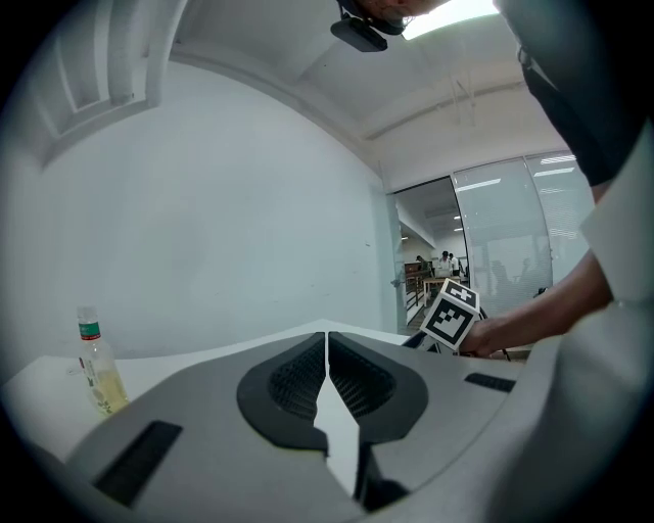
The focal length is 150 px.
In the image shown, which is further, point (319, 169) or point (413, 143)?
point (413, 143)

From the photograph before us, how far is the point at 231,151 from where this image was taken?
64.1 cm

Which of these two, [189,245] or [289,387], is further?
[189,245]

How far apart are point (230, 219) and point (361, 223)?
1.14m

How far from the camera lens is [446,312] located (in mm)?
178

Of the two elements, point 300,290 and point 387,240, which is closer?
point 300,290

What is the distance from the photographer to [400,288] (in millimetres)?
1831

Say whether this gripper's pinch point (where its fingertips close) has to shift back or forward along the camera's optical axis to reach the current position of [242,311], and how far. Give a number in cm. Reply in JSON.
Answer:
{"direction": "forward", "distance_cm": 54.0}

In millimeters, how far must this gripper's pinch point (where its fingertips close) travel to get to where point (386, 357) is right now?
46

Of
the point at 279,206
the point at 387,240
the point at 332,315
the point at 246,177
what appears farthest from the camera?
the point at 387,240

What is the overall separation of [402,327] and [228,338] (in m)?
1.95

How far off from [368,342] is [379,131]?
3146mm

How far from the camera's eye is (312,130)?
3.583 ft

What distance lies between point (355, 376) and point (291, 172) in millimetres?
1086

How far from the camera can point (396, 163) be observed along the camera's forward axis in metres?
2.13

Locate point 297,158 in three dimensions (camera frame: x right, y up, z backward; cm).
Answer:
(-20.0, 70.9, -96.2)

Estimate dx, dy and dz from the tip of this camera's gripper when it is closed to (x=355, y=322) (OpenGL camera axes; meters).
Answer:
(0.233, -0.473, -1.123)

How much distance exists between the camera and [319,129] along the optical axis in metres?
1.16

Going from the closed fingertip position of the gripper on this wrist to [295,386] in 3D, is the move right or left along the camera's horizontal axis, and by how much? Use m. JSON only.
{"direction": "left", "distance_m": 0.025}

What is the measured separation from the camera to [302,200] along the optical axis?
96.5 centimetres

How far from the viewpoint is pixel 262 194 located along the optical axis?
76.7 centimetres

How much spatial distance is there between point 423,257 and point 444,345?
435.3 centimetres

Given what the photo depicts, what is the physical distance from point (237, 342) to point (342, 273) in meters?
0.84

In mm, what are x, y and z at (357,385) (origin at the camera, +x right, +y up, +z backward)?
(18, -72, -73)

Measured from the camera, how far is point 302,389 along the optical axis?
0.07 metres

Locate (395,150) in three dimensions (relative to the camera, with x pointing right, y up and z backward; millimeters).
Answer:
(1146, 1805, -2112)

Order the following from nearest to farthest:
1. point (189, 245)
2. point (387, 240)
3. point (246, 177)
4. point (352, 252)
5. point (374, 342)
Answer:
point (374, 342)
point (189, 245)
point (246, 177)
point (352, 252)
point (387, 240)
